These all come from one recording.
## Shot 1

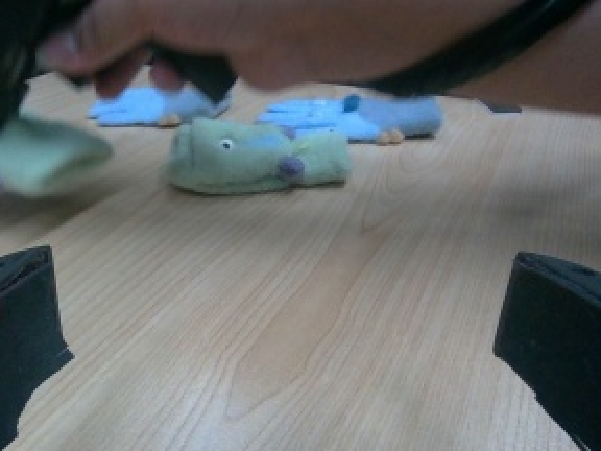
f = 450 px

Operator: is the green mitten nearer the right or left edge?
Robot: Left.
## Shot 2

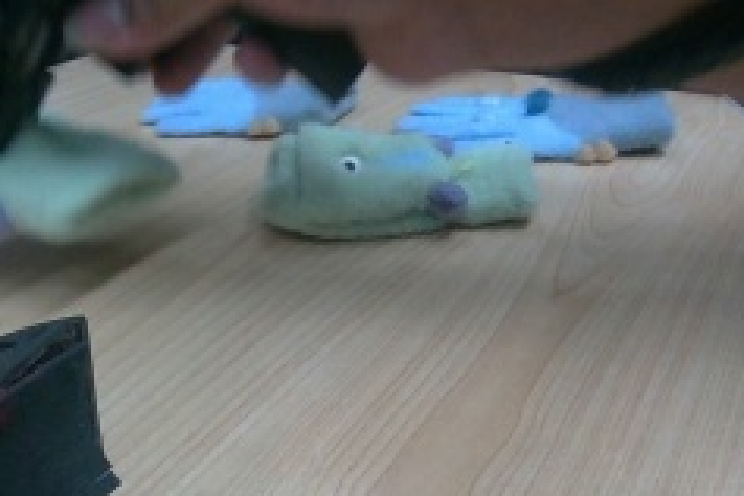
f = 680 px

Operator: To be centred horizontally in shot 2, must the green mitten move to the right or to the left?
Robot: Right.
